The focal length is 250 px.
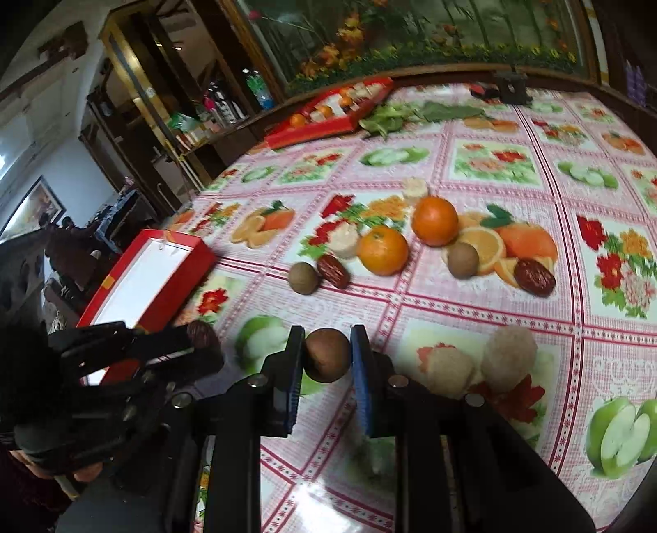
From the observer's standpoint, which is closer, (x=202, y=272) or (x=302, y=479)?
(x=302, y=479)

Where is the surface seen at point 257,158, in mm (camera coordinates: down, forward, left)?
(-223, 457, 136)

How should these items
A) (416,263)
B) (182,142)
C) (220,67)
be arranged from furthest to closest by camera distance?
(182,142), (220,67), (416,263)

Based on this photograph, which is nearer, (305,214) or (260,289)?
(260,289)

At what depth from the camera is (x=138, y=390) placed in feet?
0.290

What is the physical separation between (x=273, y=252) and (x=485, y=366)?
0.191 m

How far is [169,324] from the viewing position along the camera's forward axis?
0.715 ft

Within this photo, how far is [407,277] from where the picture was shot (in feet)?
0.509

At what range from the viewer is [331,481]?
90 mm

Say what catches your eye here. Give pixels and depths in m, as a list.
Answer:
- small round brown fruit (327, 354): 0.102 m

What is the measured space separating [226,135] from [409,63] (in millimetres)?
1146

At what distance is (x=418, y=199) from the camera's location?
187 millimetres

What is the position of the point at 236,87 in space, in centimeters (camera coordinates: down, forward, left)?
(-113.6, 118.9, 55.2)

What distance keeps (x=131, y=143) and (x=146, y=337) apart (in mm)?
3839

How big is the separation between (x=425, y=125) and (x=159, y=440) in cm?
40.5

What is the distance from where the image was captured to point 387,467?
8.8 centimetres

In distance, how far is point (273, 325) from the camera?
0.171 metres

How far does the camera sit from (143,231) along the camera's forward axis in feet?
1.193
